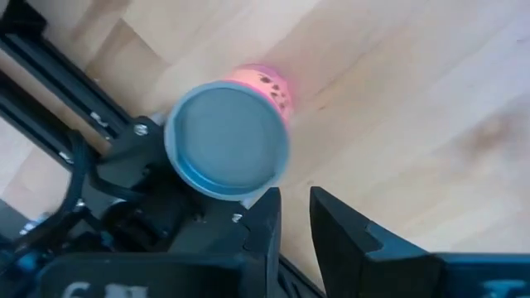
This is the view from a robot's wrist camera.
Operator: How much should the hand move in the plane normal to the approach direction to point right at the pink-labelled can located at (227, 124)? (in cm)
Robot: Go 3.1 centimeters to the left and 2.1 centimeters up.
Operator: With 2 centimeters more along my pointing direction, would I still be short of the pink-labelled can located at (227, 124)?
Robot: Yep
